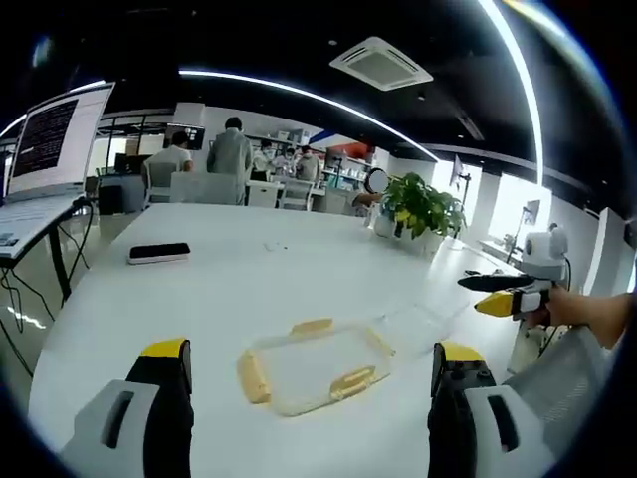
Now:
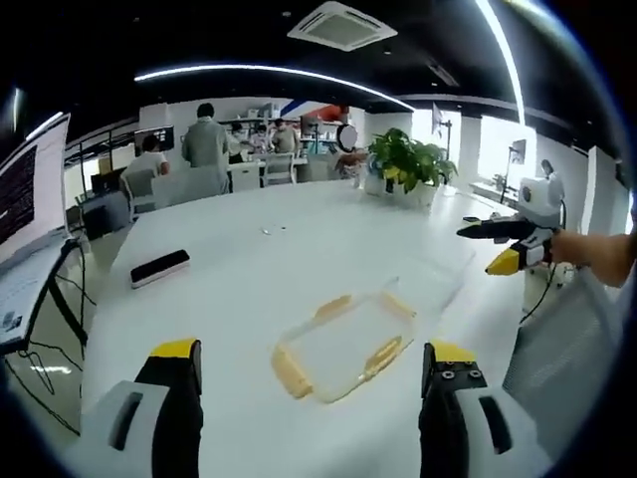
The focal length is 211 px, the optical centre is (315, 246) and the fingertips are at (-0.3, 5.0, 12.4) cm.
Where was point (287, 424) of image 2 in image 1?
[236, 426]
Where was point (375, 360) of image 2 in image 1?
[342, 385]
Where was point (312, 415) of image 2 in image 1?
[265, 425]
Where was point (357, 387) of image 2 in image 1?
[319, 409]
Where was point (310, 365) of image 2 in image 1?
[274, 376]
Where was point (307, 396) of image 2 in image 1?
[263, 404]
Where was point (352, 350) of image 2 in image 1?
[321, 372]
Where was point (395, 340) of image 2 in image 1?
[368, 369]
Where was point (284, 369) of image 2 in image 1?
[247, 373]
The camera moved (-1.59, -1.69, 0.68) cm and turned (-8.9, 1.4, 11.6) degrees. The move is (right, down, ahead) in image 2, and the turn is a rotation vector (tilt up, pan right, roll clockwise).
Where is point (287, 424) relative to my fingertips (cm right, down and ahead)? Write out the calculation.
Same point in image 1: (236, 426)
Lens distortion: too large to triangulate
Depth ≈ 14.7 cm
Right of the camera ≈ -2.7 cm
Down from the camera ≈ 17.1 cm
Offset = (right, down, depth) - fingertips = (-2.7, 17.1, 14.7) - (-0.3, 5.0, 12.4) = (-2.4, 12.1, 2.3) cm
Is that point where the fingertips would close? no
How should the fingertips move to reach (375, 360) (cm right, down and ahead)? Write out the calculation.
Same point in image 1: (342, 385)
Lens distortion: too large to triangulate
Depth ≈ 19.4 cm
Right of the camera ≈ 6.5 cm
Down from the camera ≈ 12.2 cm
Offset = (right, down, depth) - fingertips = (6.5, 12.2, 19.4) - (-0.3, 5.0, 12.4) = (6.8, 7.2, 7.0) cm
Is that point where the fingertips would close? no
